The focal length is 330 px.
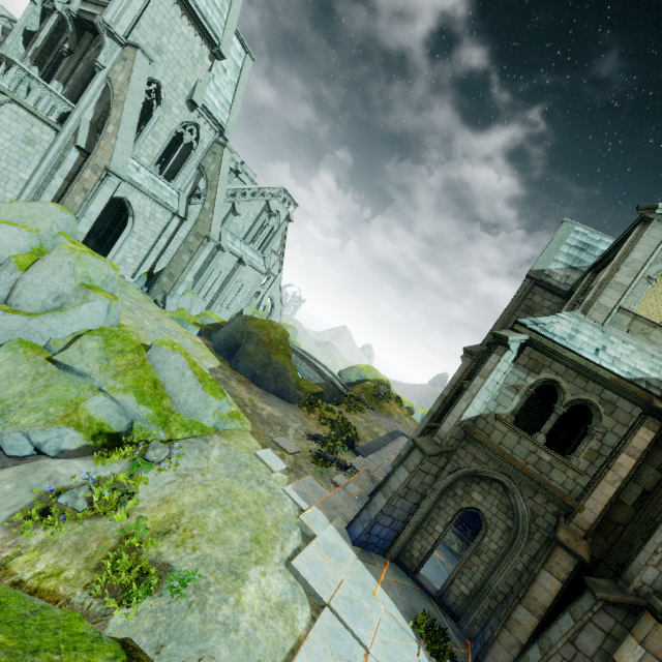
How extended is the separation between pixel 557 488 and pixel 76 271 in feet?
56.8

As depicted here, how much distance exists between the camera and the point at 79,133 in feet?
56.0

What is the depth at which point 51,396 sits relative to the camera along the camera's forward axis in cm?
1034

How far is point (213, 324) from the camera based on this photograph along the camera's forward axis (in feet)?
83.8

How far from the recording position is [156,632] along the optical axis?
5484mm

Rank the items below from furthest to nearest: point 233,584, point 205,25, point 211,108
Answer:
point 211,108, point 205,25, point 233,584

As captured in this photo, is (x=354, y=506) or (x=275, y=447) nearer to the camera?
(x=354, y=506)

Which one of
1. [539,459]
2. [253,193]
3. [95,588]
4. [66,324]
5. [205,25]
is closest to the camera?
[95,588]

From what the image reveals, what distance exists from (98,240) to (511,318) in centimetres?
2881

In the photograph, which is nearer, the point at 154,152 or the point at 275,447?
the point at 275,447

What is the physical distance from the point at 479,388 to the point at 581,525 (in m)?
4.25

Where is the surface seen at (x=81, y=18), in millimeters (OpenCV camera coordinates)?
(-13502, -16912, 17891)

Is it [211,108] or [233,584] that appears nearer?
[233,584]

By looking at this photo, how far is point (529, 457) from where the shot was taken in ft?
31.8

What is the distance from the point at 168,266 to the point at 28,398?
14.2 meters

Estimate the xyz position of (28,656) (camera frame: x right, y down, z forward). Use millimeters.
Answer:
(-2517, 2707, 2754)

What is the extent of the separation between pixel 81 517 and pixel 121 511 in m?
0.79

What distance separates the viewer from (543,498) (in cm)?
938

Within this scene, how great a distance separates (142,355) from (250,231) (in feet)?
72.1

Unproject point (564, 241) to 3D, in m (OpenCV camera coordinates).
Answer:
(14.51, -5.57, 20.59)

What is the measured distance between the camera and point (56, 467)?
8.00m

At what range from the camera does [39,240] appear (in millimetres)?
14023

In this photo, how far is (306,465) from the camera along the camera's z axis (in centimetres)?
1350
